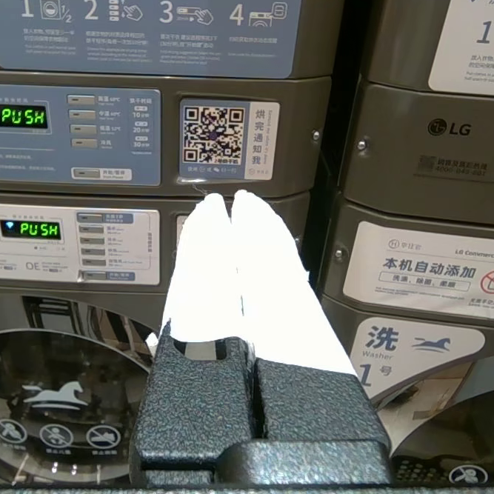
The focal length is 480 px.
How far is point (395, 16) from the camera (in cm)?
42.9
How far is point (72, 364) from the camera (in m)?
0.693
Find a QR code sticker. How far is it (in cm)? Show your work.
Location: (212, 128)
Opposite edges: (183, 134), (243, 136)
Size in the image = √((243 − 183)² + (136 − 134)²) = 60 px
Real size ≈ 6.2 cm
Distance from the camera = focal length × real size / size in the image = 480 × 6.2 / 60 = 49.6 cm
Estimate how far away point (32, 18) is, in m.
0.437
